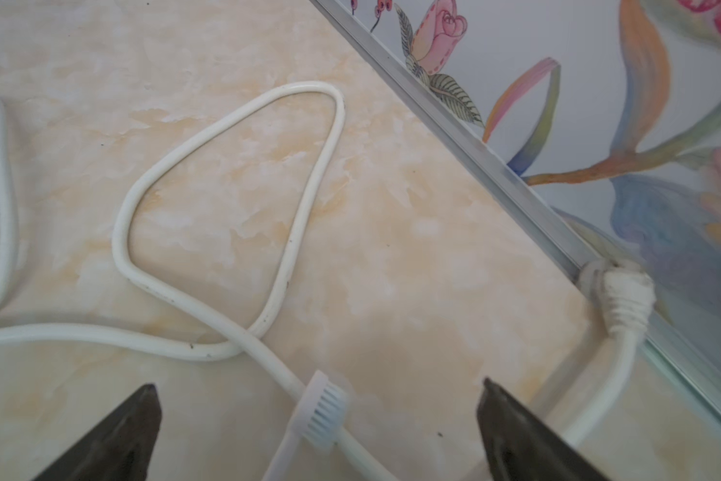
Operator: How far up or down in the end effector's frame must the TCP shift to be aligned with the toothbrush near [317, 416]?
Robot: Down 3.2 centimetres.
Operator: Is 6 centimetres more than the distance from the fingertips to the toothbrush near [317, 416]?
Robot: Yes.
